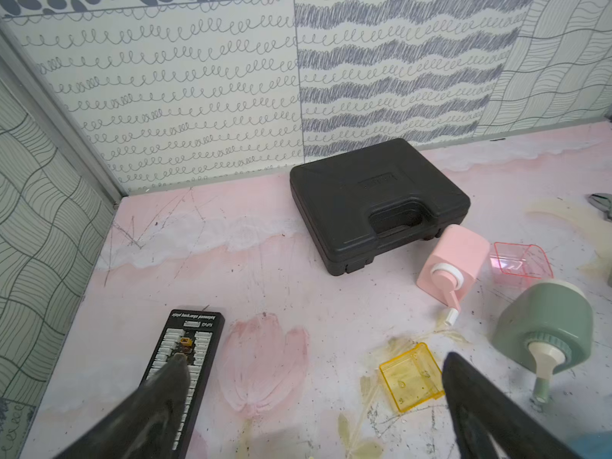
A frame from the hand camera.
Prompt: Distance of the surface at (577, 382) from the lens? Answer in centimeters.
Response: 27.6 cm.

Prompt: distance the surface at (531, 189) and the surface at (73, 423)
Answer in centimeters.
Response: 74.1 cm.

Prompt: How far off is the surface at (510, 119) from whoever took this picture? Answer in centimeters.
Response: 58.3 cm.

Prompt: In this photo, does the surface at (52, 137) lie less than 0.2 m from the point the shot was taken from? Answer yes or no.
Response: No.

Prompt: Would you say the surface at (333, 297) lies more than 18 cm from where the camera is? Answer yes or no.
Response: Yes.

